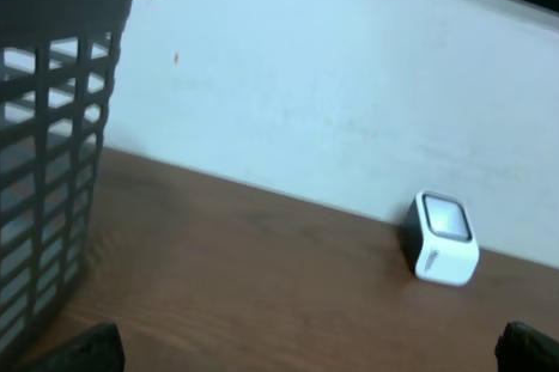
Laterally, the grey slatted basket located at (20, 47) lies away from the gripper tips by 124 mm left.
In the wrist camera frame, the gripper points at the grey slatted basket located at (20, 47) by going up.
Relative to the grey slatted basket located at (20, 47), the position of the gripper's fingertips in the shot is lower.
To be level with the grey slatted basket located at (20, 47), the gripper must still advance 111 mm.
